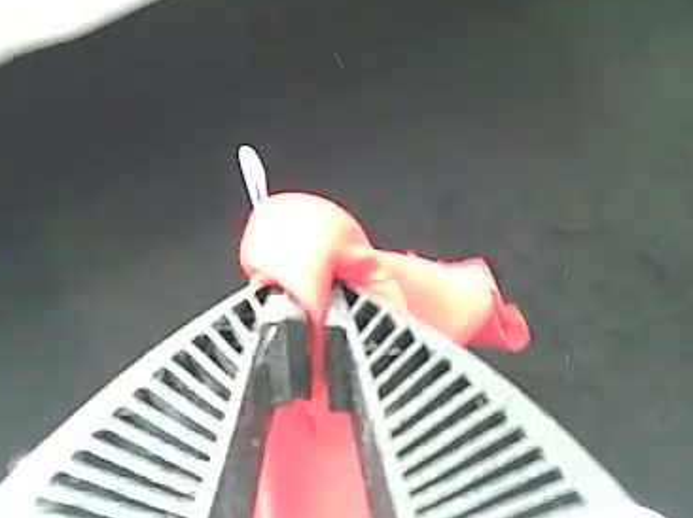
between point (38, 479) and the black table near (559, 171) which is further from camera the black table near (559, 171)
am i right that point (320, 93) is further from camera than point (195, 456) yes
Can you tell how far point (572, 27) is from the camera? approximately 47.4 centimetres
